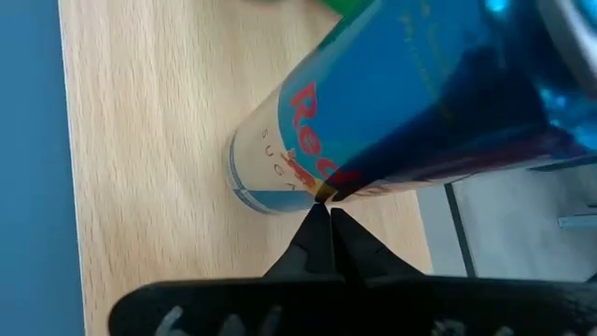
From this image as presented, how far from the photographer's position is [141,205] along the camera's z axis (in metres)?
0.13

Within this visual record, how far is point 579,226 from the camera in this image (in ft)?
7.33

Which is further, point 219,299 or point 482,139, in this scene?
point 482,139

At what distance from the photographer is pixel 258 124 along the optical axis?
120 millimetres

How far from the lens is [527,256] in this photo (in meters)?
1.80

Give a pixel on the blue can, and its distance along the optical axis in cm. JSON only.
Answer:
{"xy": [392, 103], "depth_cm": 7.2}

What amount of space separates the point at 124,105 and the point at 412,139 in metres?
0.12

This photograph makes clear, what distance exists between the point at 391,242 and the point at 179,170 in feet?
0.42

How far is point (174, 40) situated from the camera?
0.491 feet

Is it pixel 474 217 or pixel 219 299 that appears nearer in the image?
pixel 219 299

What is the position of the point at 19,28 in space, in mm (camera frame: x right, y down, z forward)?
(-116, -57, 122)

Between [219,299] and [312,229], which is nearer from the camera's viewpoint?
[219,299]

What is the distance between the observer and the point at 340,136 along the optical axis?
0.283 feet

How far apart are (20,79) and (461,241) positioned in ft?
5.65

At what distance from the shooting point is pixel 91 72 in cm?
12.8

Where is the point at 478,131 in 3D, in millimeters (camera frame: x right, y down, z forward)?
(37, -8, 64)

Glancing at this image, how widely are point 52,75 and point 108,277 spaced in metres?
0.09

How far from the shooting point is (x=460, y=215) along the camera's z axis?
5.145ft
